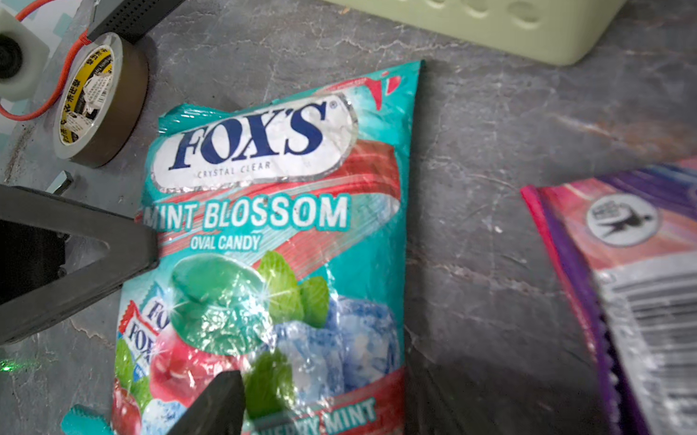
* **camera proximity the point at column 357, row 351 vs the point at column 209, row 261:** The point at column 357, row 351
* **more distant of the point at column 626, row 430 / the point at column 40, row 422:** The point at column 40, row 422
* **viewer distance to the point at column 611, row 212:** 7 cm
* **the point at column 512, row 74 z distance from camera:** 11 cm
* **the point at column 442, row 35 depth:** 13 cm
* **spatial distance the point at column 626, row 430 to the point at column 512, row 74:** 10 cm
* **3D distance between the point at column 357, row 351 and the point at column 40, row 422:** 25 cm
